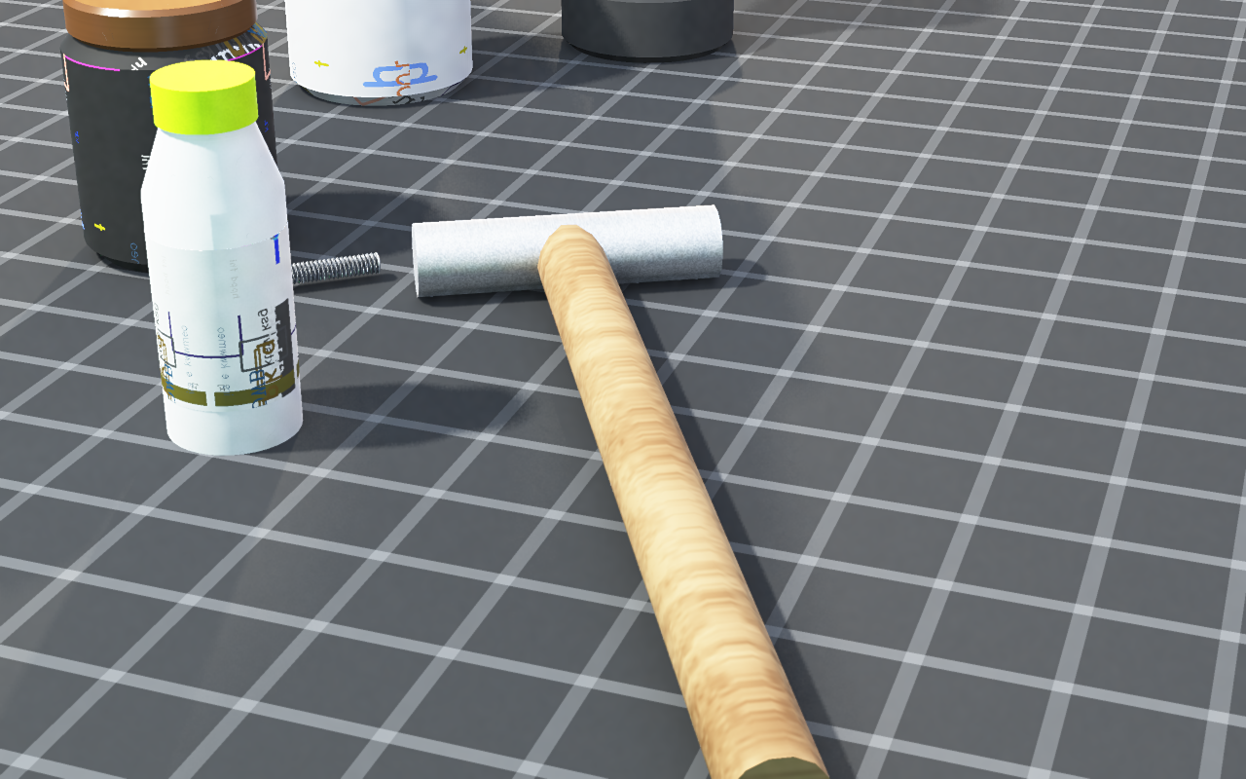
### Where along the depth axis is the hammer located at (645, 455), counting from the camera? (in centimetres)
About 55.8 cm

### Give the depth of the bottle located at (219, 264) relative to the camera. (in centimetres)
About 58.2 cm

### Need to know how much deeper the point at (484, 194) is than the point at (260, 154). (in centimetres)
About 22.8 cm

